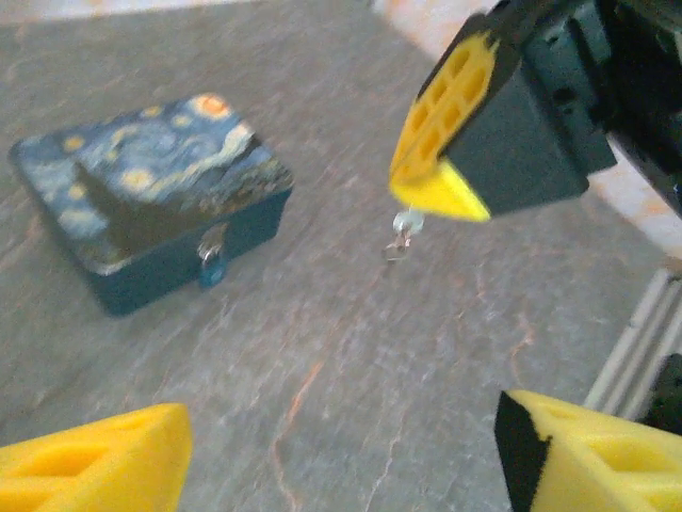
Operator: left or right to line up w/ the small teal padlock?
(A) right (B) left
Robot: (B) left
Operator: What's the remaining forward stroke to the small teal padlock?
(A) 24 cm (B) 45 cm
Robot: (A) 24 cm
